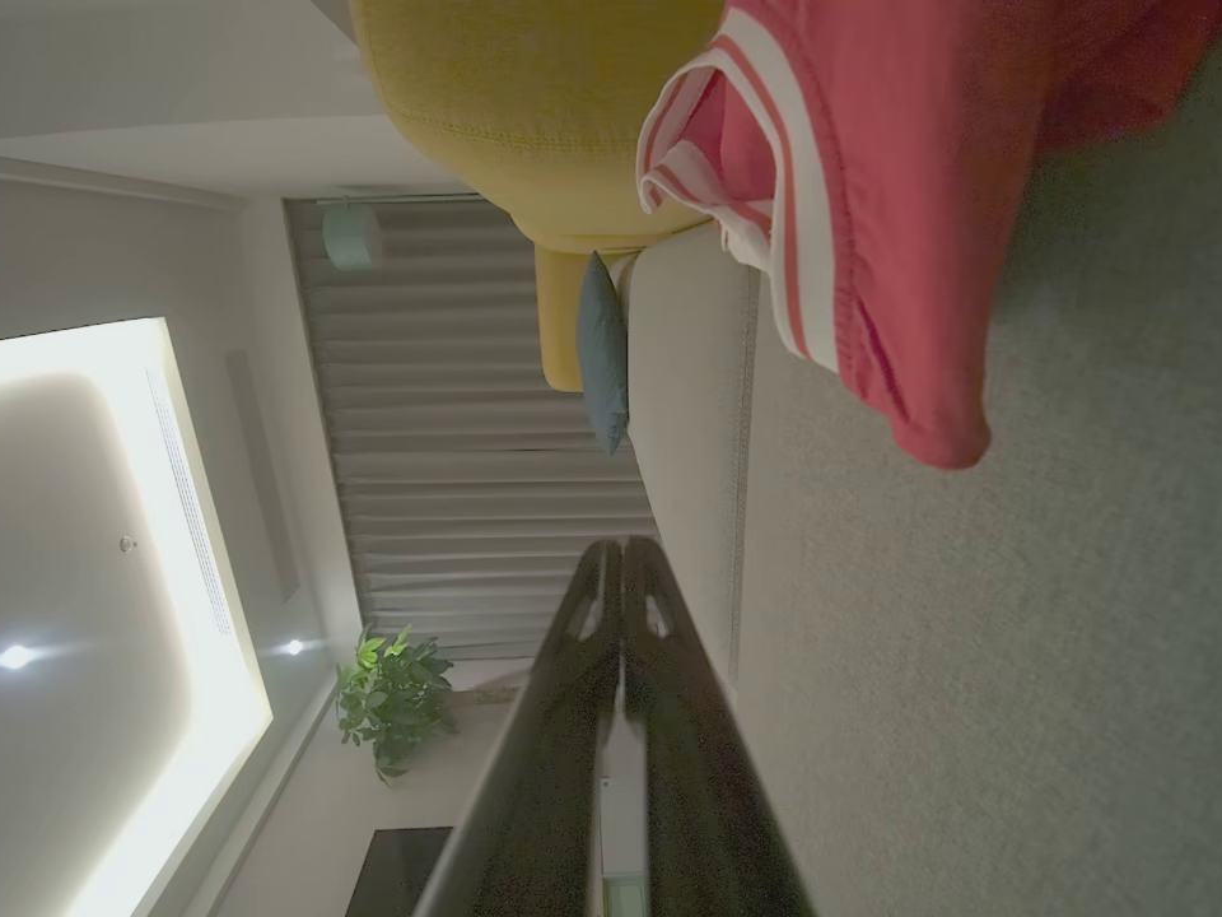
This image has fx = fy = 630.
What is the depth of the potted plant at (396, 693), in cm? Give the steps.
Actual span ≈ 66.4 cm
Edges: (342, 737), (439, 659)
Apparent span = √((439 - 342)² + (737 - 659)²) = 124 px
Depth = focal length · actual span / apparent span = 630 · 66.4 / 124 = 337.4 cm
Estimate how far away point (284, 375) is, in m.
3.681
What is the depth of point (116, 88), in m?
1.556
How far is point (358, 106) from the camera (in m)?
1.595
